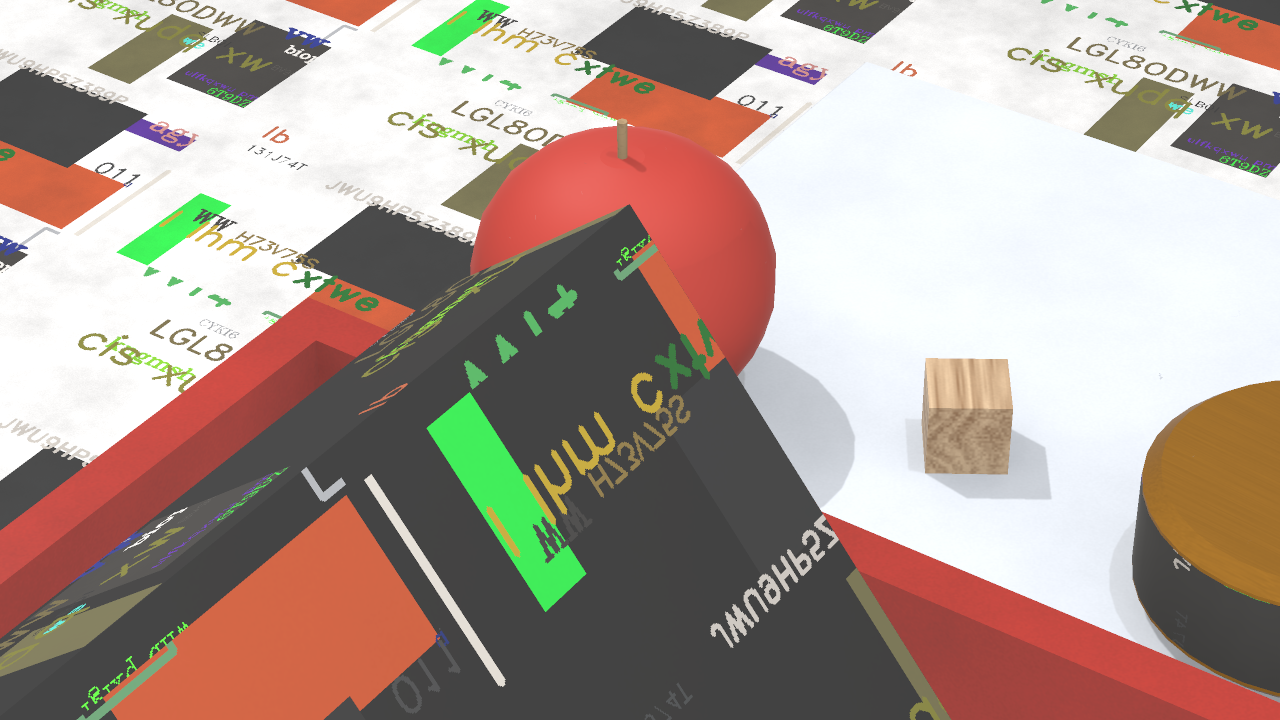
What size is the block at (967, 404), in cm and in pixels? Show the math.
Physical size ≈ 2.9 cm
Edge pixels: (966, 473), (968, 359)
Size in pixels = √((968 − 966)² + (473 − 359)²) = 114 px
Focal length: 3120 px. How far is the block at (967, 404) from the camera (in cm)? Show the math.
Depth = focal length × physical size ÷ size in pixels = 3120 × 2.9 ÷ 114 = 79.4 cm
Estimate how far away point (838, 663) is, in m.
0.536
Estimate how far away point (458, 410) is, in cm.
49.6
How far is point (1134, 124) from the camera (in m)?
2.235
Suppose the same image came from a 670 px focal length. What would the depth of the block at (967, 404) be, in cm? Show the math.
Depth = focal length × physical size ÷ size in pixels = 670 × 2.9 ÷ 114 = 17.0 cm
